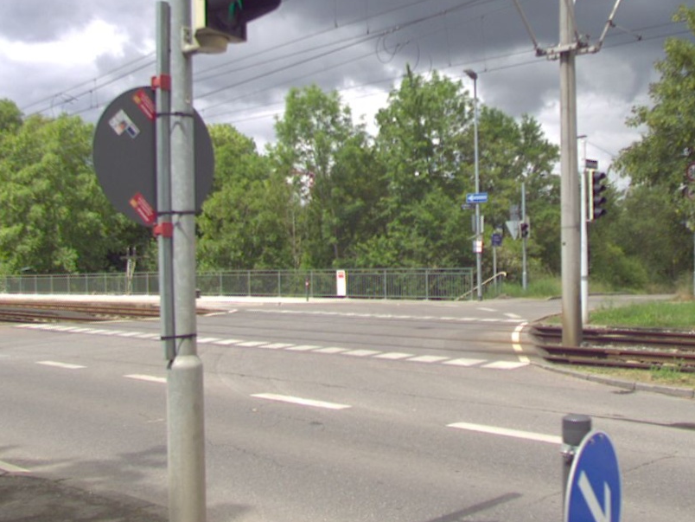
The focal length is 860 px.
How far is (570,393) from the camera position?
10543mm

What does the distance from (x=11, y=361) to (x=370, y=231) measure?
2638 cm

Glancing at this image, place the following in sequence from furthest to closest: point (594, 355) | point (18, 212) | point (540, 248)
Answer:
point (18, 212) → point (540, 248) → point (594, 355)

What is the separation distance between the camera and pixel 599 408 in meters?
9.41

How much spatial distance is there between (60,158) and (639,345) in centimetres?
5440

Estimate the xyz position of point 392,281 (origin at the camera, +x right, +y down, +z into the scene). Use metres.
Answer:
(1.99, 0.88, 37.81)

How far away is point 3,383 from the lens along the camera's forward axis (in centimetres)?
1408

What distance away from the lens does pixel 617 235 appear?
6033cm

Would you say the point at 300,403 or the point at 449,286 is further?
the point at 449,286

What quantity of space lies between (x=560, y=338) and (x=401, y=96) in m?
28.4

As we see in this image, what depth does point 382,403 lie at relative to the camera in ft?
34.2

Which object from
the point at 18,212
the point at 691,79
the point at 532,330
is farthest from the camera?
the point at 18,212

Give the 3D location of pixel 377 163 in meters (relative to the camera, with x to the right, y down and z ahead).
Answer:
(1.34, -4.25, 38.41)

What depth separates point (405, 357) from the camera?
14397 mm

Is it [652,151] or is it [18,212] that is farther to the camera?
[18,212]

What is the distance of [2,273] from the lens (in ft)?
215

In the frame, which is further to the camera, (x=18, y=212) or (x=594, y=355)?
(x=18, y=212)

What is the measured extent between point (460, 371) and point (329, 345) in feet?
16.7

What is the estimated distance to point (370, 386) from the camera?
38.3 ft

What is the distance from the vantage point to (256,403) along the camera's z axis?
1069 cm

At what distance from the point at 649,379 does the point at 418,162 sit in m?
28.3

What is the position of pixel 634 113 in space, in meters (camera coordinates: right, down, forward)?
(9.32, -4.64, 27.76)

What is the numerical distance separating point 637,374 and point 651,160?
55.9ft
